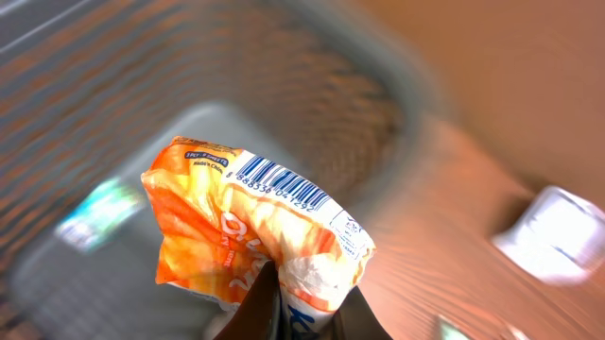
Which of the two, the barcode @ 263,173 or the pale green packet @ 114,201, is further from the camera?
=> The pale green packet.
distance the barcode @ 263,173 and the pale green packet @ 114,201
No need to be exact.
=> 38 cm.
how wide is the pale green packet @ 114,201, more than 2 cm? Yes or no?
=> Yes.
